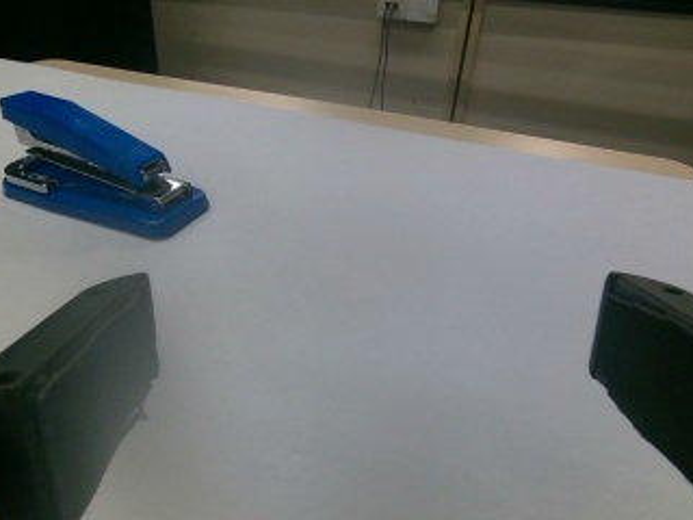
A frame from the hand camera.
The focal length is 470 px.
Work out which of the spot at (421, 33) and the spot at (115, 219) is closer to the camera.

spot at (115, 219)

does the spot at (302, 81) sit further than 0.63 metres away from the lens
(Y/N)

Y

Distance from camera: which is greater, the spot at (691, 367) or the spot at (146, 48)?

spot at (146, 48)

The spot at (421, 33) and the spot at (302, 81): distance in m?

0.40

If you stretched a string from the spot at (594, 432) straight to the spot at (449, 89), how long would it be in m?

1.40

